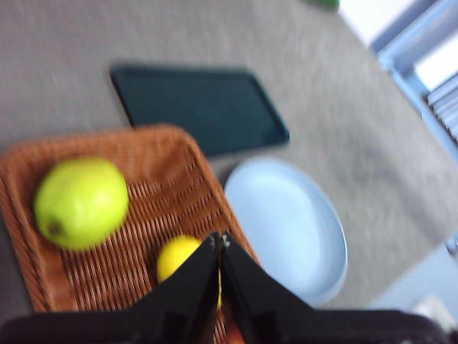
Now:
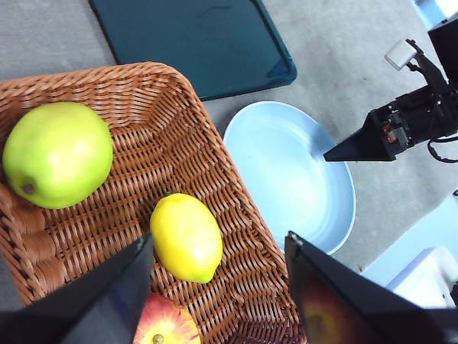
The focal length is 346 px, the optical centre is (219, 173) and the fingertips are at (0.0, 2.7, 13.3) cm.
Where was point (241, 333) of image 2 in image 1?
out of view
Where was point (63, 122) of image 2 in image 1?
[88, 175]
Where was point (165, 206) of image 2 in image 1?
[170, 250]
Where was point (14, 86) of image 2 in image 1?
[46, 145]
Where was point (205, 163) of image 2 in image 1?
[208, 212]
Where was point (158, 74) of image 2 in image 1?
[169, 137]
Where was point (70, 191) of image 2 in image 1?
[90, 234]
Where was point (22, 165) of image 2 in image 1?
[52, 209]
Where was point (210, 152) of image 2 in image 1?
[213, 201]
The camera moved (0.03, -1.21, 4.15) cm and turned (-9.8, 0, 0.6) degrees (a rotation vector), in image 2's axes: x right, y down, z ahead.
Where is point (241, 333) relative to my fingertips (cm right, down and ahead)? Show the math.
In image 1: out of view, so can't triangulate
Depth ≈ 32.2 cm
Right of the camera = (x - centre x) · depth / focal length = (241 - 219) · 32.2 / 346 = 2.0 cm
Down from the camera = (y - centre y) · depth / focal length = (333 - 173) · 32.2 / 346 = 14.9 cm
From the fingertips = (right, down, depth) - fingertips = (2.0, 14.9, 32.2) - (0.0, 2.7, 13.3) = (2.0, 12.2, 18.9) cm
Between the fingers? no
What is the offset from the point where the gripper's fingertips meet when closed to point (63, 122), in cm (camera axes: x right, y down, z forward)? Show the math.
In image 1: (88, 175)
Lens distortion: small
Without the rotation = (88, 175) rotated by (9.8, 0, -0.6) degrees = (86, 117)
Disparity in x = 86 - 63 = 23 px
Pixels from centre = 86 - 219 = -133 px
Depth = (focal length · move right - pixels from centre · move ahead) / disparity = (346 · 0.03 - (-133) · 4.15) / 23 = (10.38 - (-551.95)) / 23 = 562.33 / 23 = 24.4 cm
Right of the camera = (x - centre x) · depth / focal length = (63 - 219) · 24.4 / 346 = -11.0 cm
Down from the camera = (y - centre y) · depth / focal length = (122 - 173) · 24.4 / 346 = -3.6 cm
From the fingertips = (right, down, depth) - fingertips = (-11.0, -3.6, 24.4) - (0.0, 2.7, 13.3) = (-11.0, -6.3, 11.1) cm
Between the fingers? no
